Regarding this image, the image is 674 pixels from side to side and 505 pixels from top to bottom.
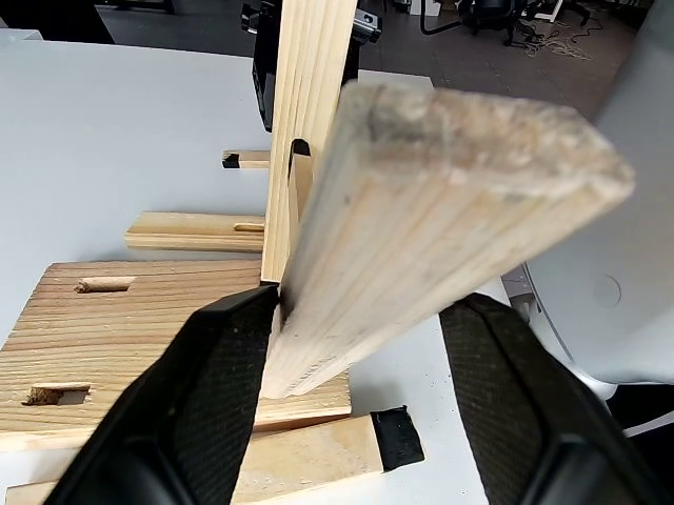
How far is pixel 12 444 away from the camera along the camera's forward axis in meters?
0.187

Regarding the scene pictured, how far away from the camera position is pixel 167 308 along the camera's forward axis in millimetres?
242

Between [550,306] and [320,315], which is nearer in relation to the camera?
[320,315]

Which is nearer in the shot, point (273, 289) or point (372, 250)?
point (372, 250)

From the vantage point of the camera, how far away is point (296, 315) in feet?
0.285

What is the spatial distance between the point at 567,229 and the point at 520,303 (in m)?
0.297

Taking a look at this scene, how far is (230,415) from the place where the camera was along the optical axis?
0.222ft

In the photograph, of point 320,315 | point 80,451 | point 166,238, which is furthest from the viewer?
point 166,238

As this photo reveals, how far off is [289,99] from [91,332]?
20.6 centimetres

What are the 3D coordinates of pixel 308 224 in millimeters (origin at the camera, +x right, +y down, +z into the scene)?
(-8, -10, 66)

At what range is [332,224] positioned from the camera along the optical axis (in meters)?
0.058

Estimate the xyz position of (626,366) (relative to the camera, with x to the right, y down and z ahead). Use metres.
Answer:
(0.175, 0.059, 0.199)

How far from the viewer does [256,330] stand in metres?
0.079

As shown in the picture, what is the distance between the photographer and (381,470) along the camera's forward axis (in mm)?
202

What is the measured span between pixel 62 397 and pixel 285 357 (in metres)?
0.182

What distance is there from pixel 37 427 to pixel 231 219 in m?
0.204

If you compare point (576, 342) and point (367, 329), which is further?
point (576, 342)

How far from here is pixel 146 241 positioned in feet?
0.951

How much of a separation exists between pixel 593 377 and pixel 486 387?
0.220m

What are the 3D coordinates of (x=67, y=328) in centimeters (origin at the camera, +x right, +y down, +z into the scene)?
(-19.2, 3.9, 22.0)

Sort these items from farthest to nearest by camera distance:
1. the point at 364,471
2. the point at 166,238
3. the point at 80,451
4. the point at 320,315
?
the point at 166,238 > the point at 364,471 > the point at 320,315 > the point at 80,451

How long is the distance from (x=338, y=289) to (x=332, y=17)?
0.484ft

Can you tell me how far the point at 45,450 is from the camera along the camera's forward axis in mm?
198
